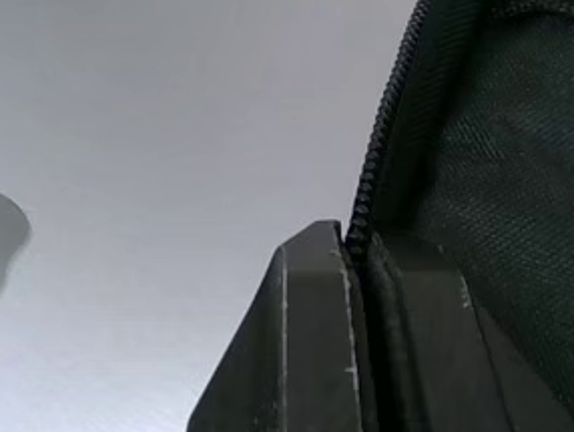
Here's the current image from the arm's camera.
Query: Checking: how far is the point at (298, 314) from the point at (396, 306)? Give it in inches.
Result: 0.4 inches
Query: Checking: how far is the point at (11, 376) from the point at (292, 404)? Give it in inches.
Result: 3.9 inches
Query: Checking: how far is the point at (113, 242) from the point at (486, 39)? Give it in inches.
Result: 3.2 inches
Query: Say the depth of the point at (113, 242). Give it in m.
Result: 0.158 metres
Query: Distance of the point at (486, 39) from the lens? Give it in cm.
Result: 12.3 centimetres
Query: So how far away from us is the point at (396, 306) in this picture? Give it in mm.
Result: 74 millimetres
